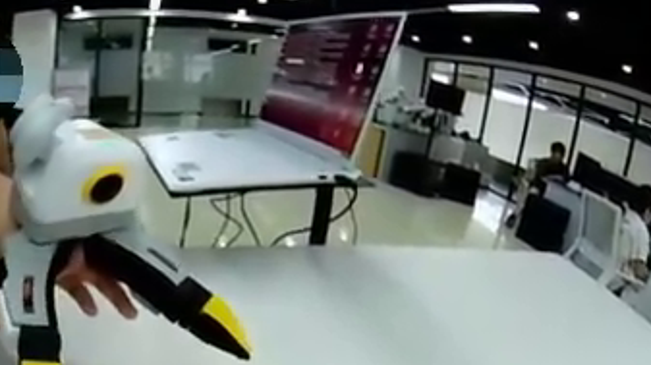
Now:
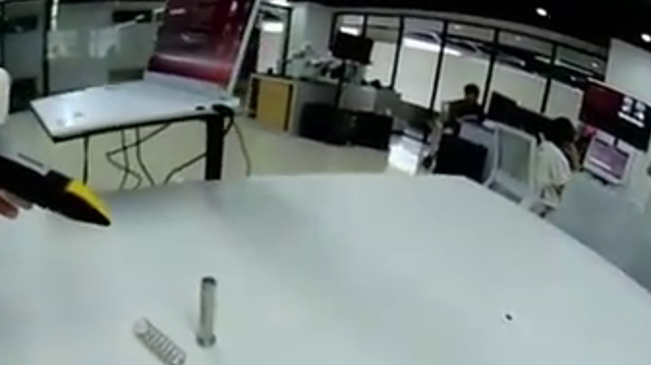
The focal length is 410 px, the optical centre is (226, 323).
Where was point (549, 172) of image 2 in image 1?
[632, 247]
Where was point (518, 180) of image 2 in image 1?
[600, 250]
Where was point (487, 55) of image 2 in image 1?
[573, 110]
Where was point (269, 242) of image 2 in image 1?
[379, 328]
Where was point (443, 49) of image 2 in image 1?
[531, 102]
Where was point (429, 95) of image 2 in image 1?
[516, 151]
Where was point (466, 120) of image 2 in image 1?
[551, 180]
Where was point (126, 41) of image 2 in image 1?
[220, 69]
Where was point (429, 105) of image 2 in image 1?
[516, 161]
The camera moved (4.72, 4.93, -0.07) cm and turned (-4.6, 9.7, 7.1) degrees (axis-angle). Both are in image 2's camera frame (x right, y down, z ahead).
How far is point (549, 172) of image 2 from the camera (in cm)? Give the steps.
Match in image 1: (632, 247)
Lens distortion: too large to triangulate
Estimated depth ≈ 174.8 cm
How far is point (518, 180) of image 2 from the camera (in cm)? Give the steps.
Match in image 1: (600, 250)
Lens distortion: too large to triangulate
Estimated depth ≈ 196.9 cm
